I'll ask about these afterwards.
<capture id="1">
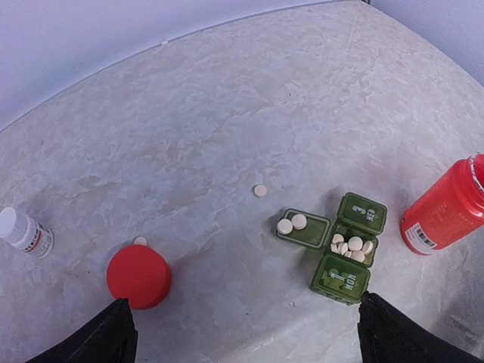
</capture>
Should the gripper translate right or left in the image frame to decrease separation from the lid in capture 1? Right.
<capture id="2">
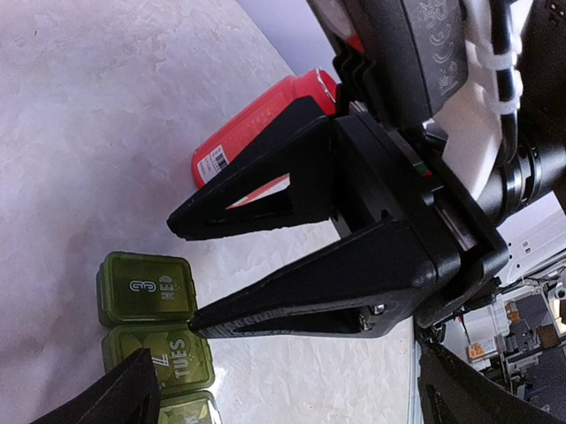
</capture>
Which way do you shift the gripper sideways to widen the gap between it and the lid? Right.
